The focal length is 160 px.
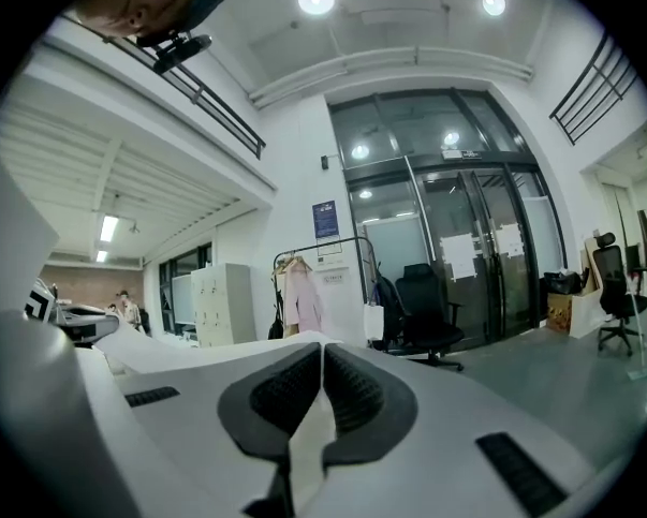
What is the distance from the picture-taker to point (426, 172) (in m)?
1.95

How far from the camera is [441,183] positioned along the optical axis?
74.88 inches

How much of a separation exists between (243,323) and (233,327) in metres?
0.18

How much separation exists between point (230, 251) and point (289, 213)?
1.26 metres

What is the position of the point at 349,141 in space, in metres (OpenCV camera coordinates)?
(0.449, -2.074, 2.482)

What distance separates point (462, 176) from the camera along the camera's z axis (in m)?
1.73

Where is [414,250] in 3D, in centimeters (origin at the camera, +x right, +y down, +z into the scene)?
(120.2, -11.7, 197.8)

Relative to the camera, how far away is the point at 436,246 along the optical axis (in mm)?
1834

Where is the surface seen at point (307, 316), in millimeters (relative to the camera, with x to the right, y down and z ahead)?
(-153, 551, 1483)

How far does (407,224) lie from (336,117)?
8.443 ft

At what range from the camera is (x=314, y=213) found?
6.750 ft

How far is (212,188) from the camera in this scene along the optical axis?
1.96 meters

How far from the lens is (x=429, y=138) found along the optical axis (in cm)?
206.3

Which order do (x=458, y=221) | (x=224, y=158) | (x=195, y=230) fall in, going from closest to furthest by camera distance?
(x=224, y=158) < (x=458, y=221) < (x=195, y=230)

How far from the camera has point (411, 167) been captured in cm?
194.9

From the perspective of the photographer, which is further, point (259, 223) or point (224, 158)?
point (259, 223)

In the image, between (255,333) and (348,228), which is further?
(255,333)

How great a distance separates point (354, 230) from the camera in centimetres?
209.5

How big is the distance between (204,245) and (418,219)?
13.826 feet

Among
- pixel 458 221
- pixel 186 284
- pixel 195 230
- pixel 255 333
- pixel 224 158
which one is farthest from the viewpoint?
pixel 186 284

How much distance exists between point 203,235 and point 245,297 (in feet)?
5.84

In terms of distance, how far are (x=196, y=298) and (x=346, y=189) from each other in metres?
2.72

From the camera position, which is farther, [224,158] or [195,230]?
[195,230]
